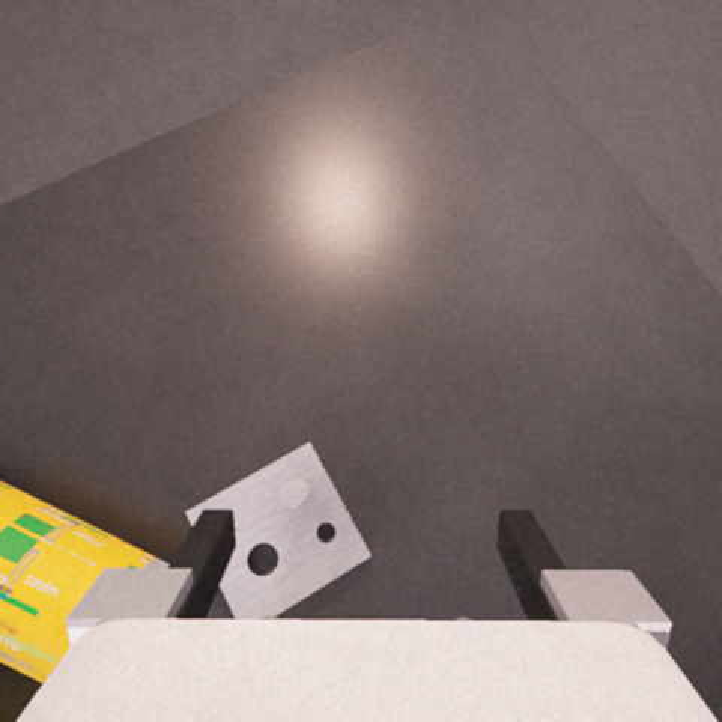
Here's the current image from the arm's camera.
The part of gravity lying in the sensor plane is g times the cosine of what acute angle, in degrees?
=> 76 degrees
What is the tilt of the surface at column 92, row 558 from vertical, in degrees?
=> 34 degrees
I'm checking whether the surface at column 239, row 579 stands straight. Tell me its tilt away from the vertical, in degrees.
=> 90 degrees
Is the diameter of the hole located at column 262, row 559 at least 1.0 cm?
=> yes
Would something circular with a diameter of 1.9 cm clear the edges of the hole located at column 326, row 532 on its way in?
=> no
